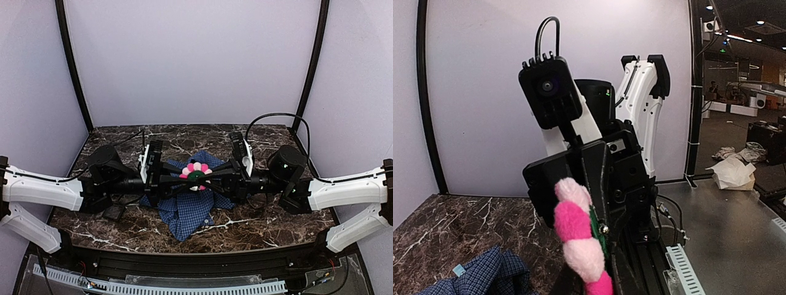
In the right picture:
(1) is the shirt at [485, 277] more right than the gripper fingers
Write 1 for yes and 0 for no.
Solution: 0
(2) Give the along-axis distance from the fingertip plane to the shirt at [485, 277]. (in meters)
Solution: 0.096
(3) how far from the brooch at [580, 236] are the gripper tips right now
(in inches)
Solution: 1.4
